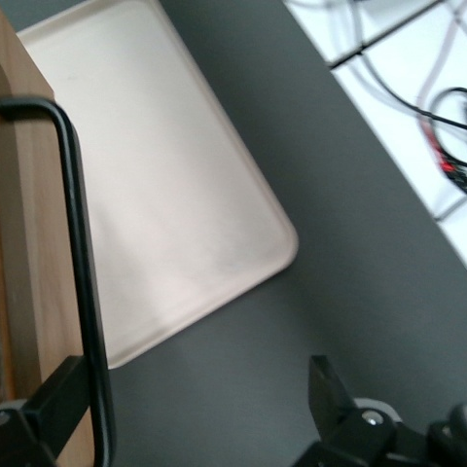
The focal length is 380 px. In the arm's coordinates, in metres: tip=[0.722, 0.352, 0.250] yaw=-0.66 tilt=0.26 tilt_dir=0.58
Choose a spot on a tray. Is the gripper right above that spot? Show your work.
Tray: at (191, 229)
Where the gripper would land: (191, 310)
Error right in the image ≈ 0.001 m
Error up in the image ≈ 0.092 m
Image right, in the arm's axes = (cos(yaw), sin(yaw)) = (cos(-0.66), sin(-0.66)) = (0.790, -0.613)
Image up, in the arm's axes = (-sin(yaw), cos(yaw)) = (0.613, 0.790)
Move = error right × image right + error up × image up = 0.001 × (0.790, -0.613) + 0.092 × (0.613, 0.790) = (0.057, 0.072) m
Target = tip + move = (0.722, 0.352) + (0.057, 0.072) = (0.779, 0.424) m
Length of the move = √(0.057² + 0.072²) = 0.092 m
Lined up (within 0.02 m)? 0.092 ≥ 0.02, so no
